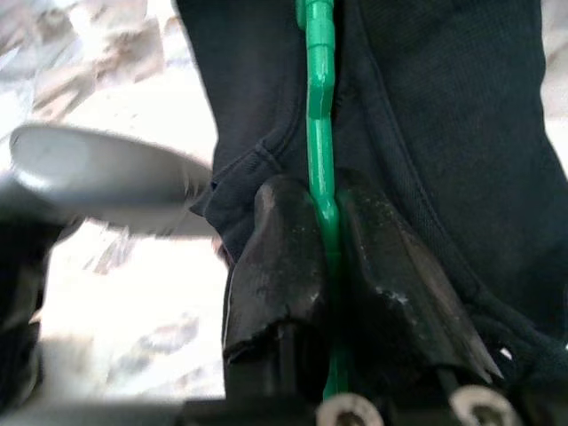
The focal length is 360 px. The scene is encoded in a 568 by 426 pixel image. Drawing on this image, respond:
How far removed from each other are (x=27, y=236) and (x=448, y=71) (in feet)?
0.942

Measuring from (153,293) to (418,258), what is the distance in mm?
930

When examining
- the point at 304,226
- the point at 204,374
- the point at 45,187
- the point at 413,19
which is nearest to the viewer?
the point at 304,226

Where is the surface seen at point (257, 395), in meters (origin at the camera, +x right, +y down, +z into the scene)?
(-0.005, 0.033, 0.063)

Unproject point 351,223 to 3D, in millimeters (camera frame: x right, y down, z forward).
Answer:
(12, 3, 68)

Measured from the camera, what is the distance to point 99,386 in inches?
33.23

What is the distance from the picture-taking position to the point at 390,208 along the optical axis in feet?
0.236

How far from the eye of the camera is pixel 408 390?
0.206 feet

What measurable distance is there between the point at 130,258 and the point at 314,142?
0.970 m

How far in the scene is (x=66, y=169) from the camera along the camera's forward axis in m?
0.269

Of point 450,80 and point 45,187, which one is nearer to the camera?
point 450,80

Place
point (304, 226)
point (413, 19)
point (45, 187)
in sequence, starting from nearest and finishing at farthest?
point (304, 226)
point (413, 19)
point (45, 187)

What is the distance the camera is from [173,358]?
0.831 meters

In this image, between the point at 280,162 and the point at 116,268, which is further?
the point at 116,268

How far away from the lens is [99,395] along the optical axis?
2.743 ft

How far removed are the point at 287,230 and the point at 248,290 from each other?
13 millimetres

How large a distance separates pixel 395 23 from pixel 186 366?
86.8cm

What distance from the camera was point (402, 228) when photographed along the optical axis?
66mm

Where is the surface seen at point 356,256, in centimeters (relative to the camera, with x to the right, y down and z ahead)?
(1.2, 0.8, 6.2)

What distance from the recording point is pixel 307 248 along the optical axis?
2.45 inches

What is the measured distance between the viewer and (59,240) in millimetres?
293

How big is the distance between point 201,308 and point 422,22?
2.773 feet
